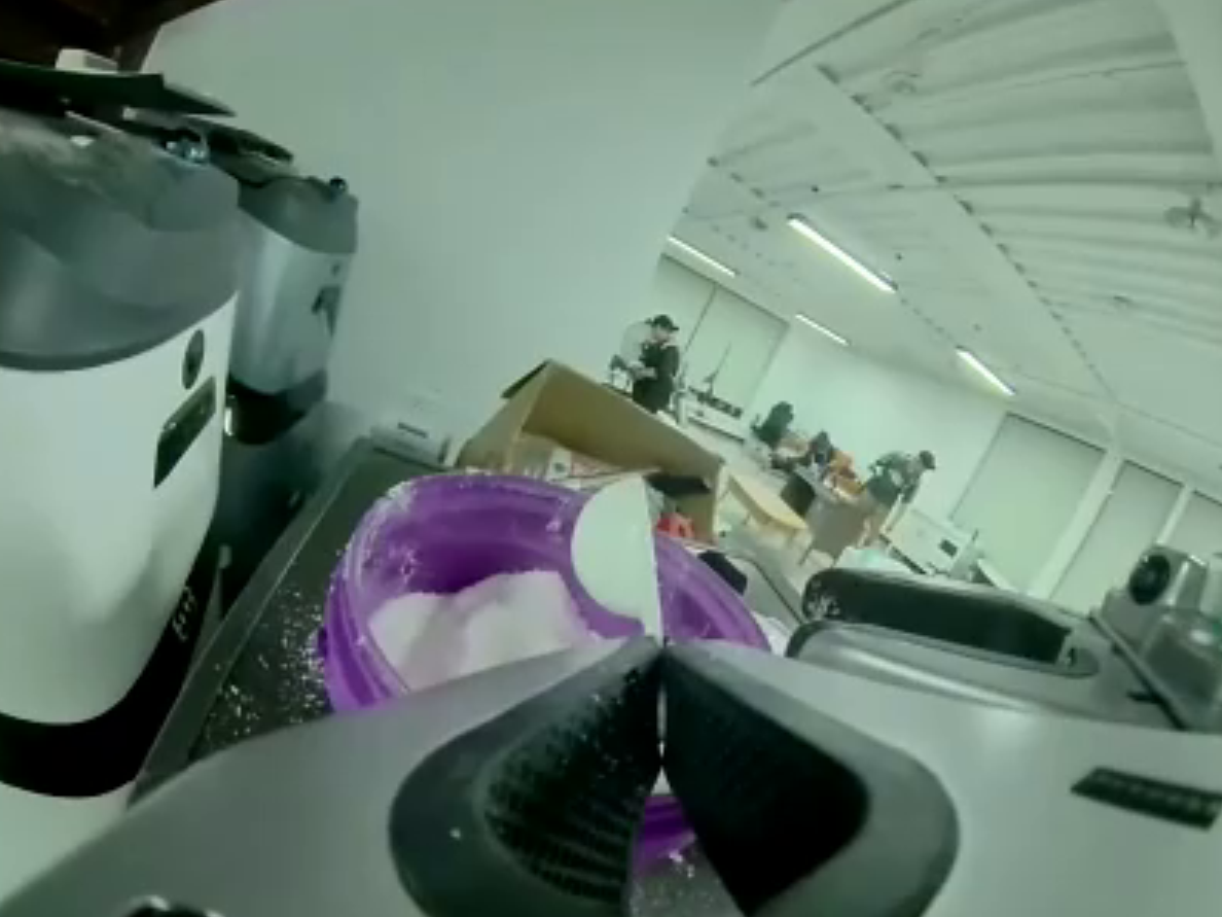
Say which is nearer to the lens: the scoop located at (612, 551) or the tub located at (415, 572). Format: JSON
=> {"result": "scoop"}
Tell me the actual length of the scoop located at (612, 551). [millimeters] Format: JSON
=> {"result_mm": 42}
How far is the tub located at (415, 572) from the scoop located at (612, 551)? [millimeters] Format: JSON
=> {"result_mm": 114}
